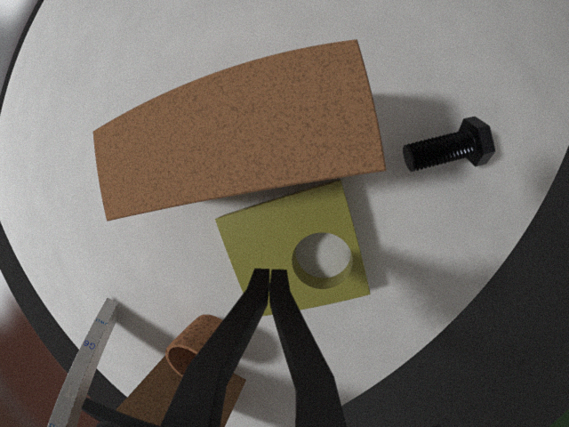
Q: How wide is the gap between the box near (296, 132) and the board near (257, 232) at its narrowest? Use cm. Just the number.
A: 0.5
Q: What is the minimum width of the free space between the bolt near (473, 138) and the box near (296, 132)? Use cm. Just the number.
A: 3.0
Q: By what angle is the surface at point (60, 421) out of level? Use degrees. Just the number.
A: 90
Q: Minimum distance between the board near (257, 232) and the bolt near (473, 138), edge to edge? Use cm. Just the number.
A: 4.9
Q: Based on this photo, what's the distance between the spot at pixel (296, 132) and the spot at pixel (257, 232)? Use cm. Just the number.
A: 9.9
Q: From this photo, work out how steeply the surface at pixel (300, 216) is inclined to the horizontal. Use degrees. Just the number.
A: 0
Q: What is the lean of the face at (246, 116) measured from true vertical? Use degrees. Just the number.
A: 90
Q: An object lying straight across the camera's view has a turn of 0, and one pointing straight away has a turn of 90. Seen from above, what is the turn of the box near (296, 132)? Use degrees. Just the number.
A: 10
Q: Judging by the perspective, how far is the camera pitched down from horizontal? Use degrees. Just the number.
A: 74
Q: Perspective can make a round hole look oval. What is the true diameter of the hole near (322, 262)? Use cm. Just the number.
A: 4.4
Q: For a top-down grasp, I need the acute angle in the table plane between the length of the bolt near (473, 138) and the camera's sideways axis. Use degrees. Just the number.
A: 17
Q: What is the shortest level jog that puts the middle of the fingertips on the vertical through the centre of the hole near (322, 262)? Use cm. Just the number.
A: 2.7
